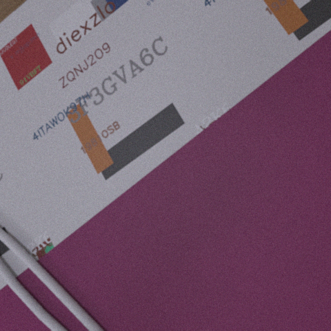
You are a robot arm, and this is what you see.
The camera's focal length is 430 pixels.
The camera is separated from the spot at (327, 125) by 23.7 centimetres.
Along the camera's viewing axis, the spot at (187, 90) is 27.4 centimetres out.
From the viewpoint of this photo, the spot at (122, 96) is 29.2 centimetres away.
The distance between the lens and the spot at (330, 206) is 23.2 centimetres.
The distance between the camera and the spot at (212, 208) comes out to 26.0 centimetres.
